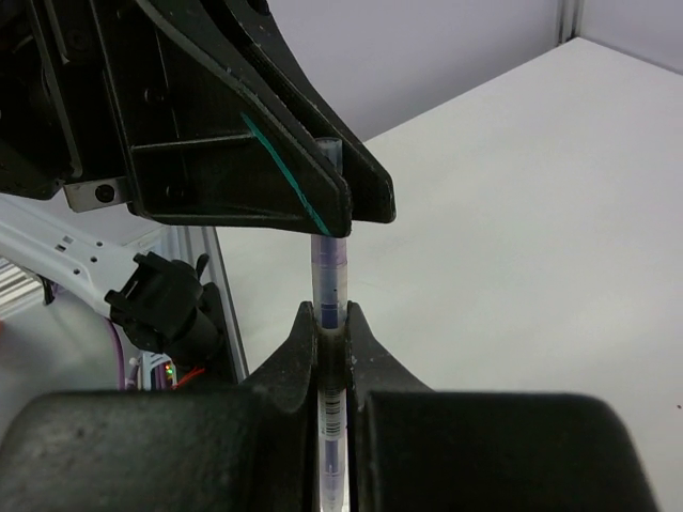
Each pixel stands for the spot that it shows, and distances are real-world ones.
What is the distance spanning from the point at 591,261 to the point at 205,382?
1.464 feet

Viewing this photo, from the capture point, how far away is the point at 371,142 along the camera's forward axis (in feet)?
2.302

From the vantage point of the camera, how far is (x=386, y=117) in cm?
76.3

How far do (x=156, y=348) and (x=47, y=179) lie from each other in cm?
32.7

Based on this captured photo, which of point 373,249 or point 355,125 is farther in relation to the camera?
point 355,125

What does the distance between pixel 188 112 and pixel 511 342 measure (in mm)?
383

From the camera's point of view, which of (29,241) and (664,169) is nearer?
(29,241)

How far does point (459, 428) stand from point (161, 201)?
0.126 meters

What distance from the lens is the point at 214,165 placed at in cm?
12.3

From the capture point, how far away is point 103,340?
0.592 meters

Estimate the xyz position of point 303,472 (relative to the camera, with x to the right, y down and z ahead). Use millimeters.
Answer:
(-5, 30, 57)

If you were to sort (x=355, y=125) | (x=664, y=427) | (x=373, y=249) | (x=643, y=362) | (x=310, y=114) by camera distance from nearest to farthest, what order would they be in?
(x=310, y=114), (x=664, y=427), (x=643, y=362), (x=373, y=249), (x=355, y=125)

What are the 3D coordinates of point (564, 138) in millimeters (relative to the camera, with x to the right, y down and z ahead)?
(309, -163, 575)

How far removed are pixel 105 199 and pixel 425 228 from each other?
0.449m

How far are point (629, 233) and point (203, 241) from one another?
57.5 centimetres

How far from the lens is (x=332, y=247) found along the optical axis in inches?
4.34

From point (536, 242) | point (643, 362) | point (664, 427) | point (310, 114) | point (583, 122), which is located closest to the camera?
point (310, 114)

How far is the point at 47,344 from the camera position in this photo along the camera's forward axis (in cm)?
62.1

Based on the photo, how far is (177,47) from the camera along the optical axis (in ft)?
0.387

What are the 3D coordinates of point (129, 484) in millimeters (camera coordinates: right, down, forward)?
(-15, 17, 30)

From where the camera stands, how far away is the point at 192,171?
0.133m

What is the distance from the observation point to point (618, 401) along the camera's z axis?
1.158 feet

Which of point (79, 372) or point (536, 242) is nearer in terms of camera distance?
point (536, 242)
